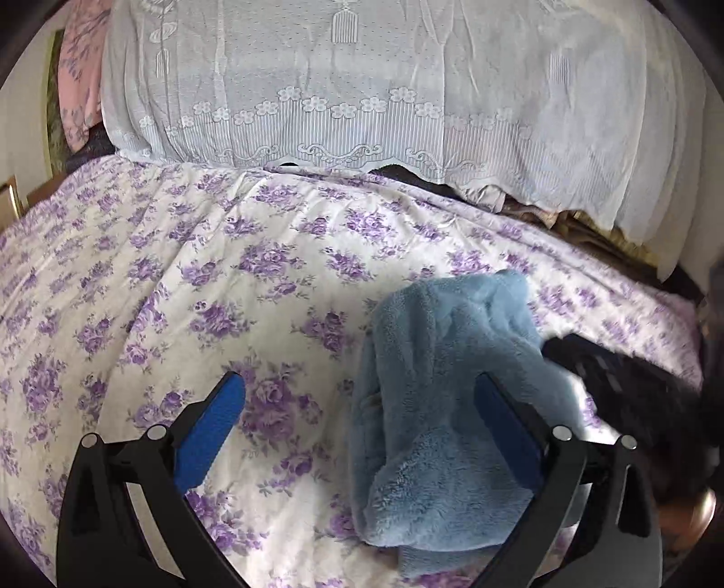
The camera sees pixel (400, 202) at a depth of 18.3 inches.
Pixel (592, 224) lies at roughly 18.9 inches from the camera.
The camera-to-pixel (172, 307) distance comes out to 8.9 inches.
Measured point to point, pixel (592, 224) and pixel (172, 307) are 31.8 inches apart.
